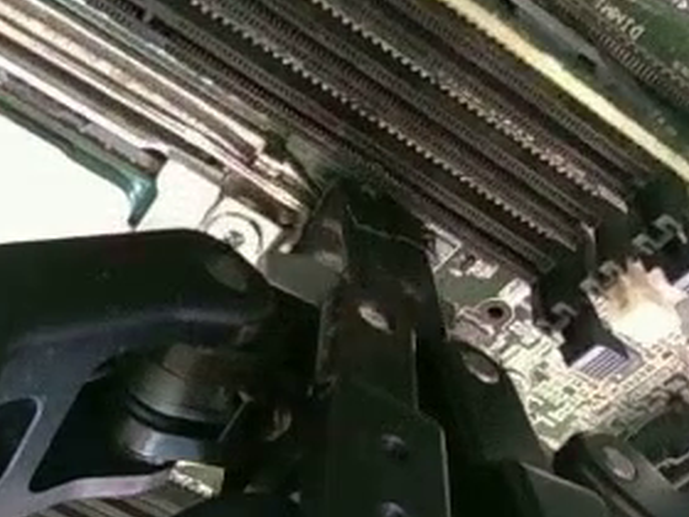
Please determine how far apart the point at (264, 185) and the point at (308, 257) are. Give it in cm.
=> Measured point to point, the point at (264, 185) and the point at (308, 257) are 2.3 cm apart.
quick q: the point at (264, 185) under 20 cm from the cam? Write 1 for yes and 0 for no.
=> 1
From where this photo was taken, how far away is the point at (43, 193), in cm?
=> Measured from the camera, the point at (43, 193) is 15.0 cm away.
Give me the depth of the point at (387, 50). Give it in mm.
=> Along the camera's viewing axis, the point at (387, 50) is 136 mm out.
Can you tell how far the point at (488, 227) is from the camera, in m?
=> In this image, the depth of the point at (488, 227) is roughly 0.150 m.
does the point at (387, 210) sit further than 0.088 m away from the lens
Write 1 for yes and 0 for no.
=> 1
